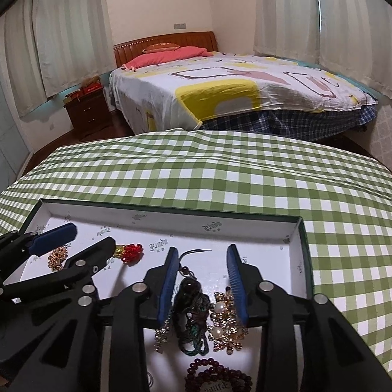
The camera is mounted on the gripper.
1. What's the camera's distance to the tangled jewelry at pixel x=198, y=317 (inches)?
Roughly 5 inches.
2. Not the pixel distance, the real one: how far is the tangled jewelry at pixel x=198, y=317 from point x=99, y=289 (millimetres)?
Estimated: 99 millimetres.
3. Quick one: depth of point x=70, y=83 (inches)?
It's roughly 58 inches from the lens.
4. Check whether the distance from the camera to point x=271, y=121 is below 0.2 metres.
No
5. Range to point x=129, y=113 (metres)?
Approximately 0.99 metres.
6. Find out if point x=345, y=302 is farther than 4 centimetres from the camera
Yes
